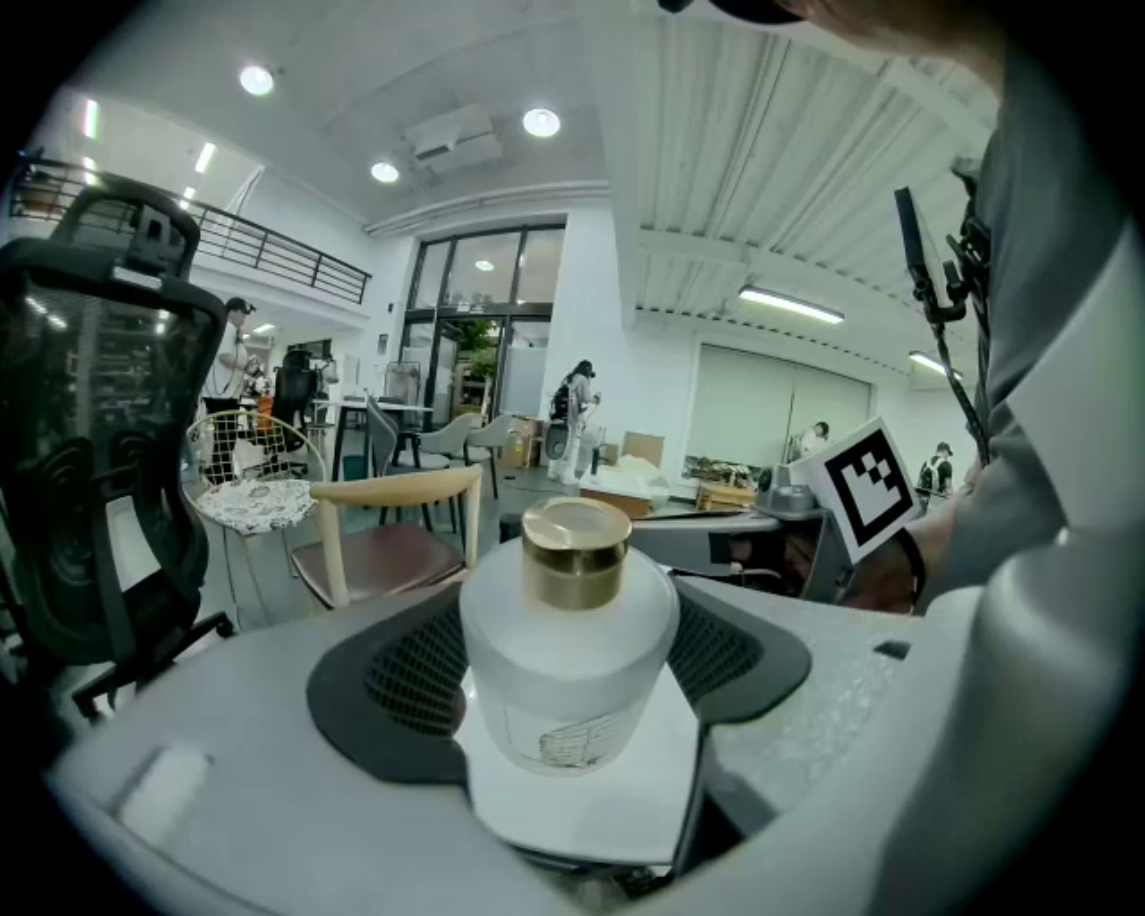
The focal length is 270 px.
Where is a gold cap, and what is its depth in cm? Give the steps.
Pixel: (575, 539)
Endpoints: (525, 553), (625, 553)
Apparent span = 625 - 525 = 100 px
True span: about 2.4 cm
Distance = focal length * true span / apparent span = 270 * 2.4 / 100 = 6.5 cm
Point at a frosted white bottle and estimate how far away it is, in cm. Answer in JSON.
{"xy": [569, 618], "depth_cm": 6.2}
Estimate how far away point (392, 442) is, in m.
1.029
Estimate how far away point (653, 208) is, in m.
1.692
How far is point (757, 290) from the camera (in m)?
2.084
